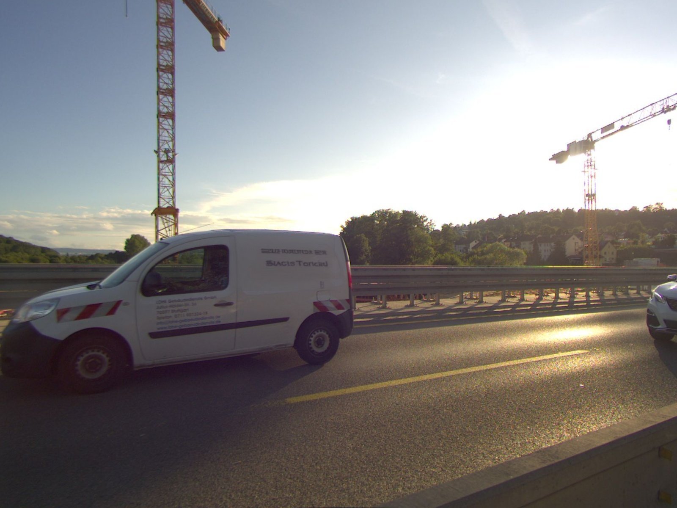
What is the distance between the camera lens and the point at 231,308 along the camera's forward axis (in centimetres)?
517

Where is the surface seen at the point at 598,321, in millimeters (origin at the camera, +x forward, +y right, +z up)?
(9714, 6154, -1529)

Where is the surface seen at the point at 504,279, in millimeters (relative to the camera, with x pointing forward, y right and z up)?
(13905, 5584, -819)

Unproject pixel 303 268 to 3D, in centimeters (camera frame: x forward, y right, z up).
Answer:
(576, -49, -19)

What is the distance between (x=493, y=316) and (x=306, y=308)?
20.3 ft

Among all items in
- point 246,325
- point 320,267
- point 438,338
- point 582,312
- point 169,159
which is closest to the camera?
point 246,325

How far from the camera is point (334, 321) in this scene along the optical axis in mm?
5914

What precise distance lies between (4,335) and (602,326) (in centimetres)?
1154

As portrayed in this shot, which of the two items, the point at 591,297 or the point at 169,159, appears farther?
the point at 169,159

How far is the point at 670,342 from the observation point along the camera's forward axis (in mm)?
7350

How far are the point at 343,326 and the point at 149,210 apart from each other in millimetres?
46409

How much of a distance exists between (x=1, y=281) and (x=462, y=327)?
862cm

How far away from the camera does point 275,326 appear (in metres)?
5.45

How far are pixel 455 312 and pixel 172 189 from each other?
42.9m

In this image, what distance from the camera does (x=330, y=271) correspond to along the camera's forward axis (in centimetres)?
593

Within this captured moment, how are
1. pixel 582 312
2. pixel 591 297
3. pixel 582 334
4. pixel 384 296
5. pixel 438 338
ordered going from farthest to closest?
pixel 591 297 → pixel 582 312 → pixel 582 334 → pixel 438 338 → pixel 384 296

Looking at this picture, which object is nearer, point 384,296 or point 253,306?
point 253,306

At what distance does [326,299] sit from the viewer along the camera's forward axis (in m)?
5.78

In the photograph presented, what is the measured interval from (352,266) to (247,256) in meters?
1.56

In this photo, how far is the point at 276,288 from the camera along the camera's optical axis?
5459 mm

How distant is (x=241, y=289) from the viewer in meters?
5.24

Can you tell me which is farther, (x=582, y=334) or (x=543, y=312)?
(x=543, y=312)

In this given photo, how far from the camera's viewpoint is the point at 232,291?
5.15 metres
